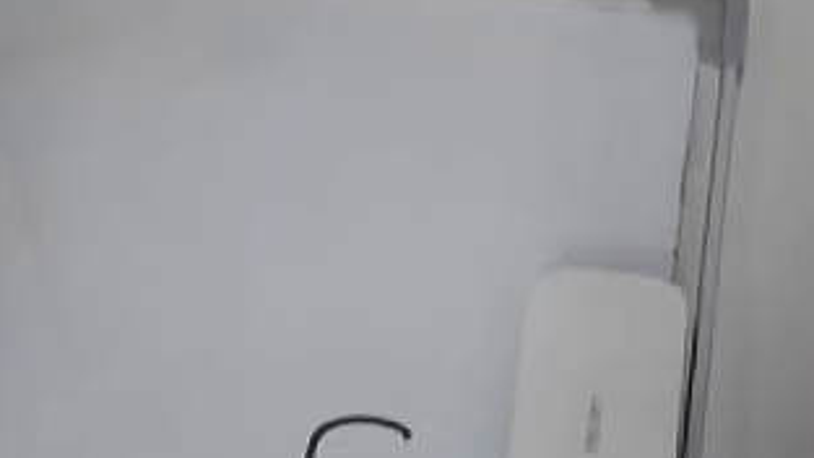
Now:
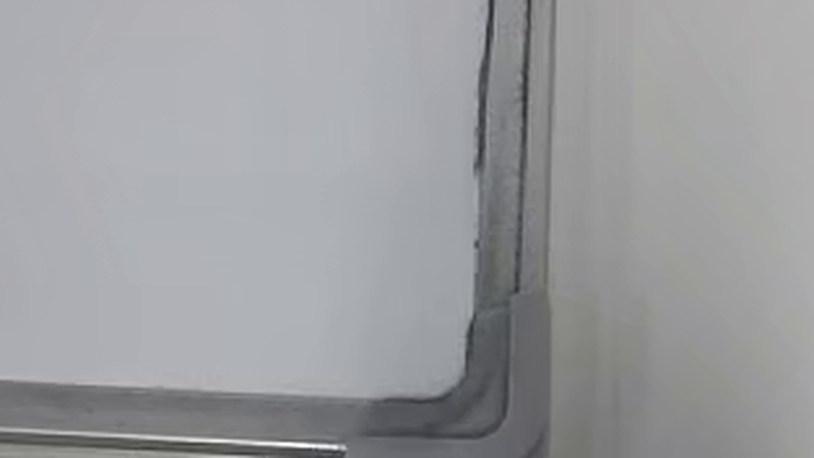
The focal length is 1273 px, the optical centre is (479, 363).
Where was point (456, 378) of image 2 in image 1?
out of view
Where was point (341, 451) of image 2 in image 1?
out of view
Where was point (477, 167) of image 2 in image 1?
out of view
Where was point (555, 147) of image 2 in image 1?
out of view
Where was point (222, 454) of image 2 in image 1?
out of view
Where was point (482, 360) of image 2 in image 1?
out of view
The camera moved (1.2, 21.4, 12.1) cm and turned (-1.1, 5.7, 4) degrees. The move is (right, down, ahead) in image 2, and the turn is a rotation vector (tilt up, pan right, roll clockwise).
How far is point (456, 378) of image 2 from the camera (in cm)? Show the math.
Match in image 1: out of view, so can't triangulate
Depth ≈ 30.5 cm
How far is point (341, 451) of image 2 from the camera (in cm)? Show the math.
Match in image 1: out of view, so can't triangulate
Depth ≈ 29.7 cm
